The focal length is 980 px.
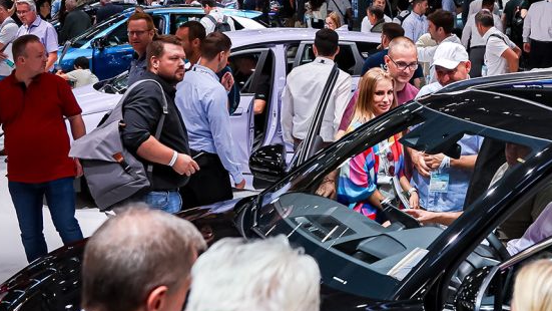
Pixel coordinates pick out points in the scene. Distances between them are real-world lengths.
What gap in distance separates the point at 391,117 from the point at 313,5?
1212 centimetres

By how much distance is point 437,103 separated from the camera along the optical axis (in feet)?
12.5

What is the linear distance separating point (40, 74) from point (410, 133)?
8.63 feet

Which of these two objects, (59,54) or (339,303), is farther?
(59,54)

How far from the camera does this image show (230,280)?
62.9 inches

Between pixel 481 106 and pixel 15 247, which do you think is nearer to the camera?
pixel 481 106

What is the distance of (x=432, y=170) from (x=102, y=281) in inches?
87.1

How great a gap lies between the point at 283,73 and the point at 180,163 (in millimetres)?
3095

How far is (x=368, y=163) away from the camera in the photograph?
3.98m

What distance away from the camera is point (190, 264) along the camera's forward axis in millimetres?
2001

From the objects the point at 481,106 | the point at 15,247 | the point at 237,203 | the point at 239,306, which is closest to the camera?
the point at 239,306

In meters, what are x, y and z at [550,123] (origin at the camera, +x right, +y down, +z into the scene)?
(0.92, -0.11, 3.21)

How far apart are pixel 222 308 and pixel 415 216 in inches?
92.3

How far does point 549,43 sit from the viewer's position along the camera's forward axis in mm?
11580

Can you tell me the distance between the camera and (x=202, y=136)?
18.8ft

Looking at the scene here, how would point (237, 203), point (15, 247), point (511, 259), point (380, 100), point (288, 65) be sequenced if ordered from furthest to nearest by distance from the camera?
point (288, 65) > point (15, 247) > point (380, 100) > point (237, 203) > point (511, 259)

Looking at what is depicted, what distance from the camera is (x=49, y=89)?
5.68m

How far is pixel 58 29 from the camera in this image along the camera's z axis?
17319mm

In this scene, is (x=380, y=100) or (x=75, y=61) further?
(x=75, y=61)

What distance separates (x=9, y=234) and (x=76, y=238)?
6.05ft

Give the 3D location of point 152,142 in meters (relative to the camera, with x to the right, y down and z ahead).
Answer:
(-0.64, -0.07, 5.24)

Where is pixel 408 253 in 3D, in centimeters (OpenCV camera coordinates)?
(45, 33, 328)

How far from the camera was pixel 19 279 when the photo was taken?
3.81 m
